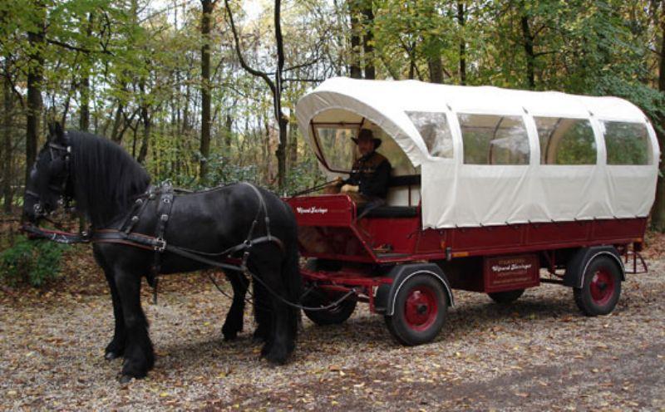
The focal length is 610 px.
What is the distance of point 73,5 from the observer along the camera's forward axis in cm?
1023

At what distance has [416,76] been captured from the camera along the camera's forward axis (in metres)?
25.5

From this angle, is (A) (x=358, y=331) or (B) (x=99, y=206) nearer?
(B) (x=99, y=206)

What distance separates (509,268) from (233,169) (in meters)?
6.78

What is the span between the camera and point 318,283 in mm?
7090

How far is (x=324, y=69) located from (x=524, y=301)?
14644mm

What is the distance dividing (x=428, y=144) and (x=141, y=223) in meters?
3.14

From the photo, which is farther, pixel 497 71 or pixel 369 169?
pixel 497 71

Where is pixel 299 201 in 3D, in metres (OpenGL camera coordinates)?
(-0.38, 0.05, -7.08)

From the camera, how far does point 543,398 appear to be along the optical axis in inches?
193

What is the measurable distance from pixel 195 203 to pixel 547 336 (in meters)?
4.31

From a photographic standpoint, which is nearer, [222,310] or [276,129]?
[222,310]

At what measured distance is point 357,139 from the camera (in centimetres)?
775

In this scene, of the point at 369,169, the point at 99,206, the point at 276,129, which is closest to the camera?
the point at 99,206

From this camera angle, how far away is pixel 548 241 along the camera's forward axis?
7.81m

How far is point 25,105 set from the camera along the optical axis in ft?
48.3

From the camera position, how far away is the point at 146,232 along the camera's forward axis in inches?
228

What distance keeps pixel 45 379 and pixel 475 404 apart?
3.98m

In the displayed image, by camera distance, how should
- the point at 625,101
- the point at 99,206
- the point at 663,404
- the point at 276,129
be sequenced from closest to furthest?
the point at 663,404, the point at 99,206, the point at 625,101, the point at 276,129

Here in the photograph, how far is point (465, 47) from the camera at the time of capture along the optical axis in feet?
48.4

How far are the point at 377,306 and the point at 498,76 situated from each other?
10.6 meters

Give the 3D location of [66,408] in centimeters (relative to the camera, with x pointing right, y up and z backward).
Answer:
(-213, -163, -488)

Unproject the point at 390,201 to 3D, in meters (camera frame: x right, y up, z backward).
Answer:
(0.72, 0.06, -7.56)
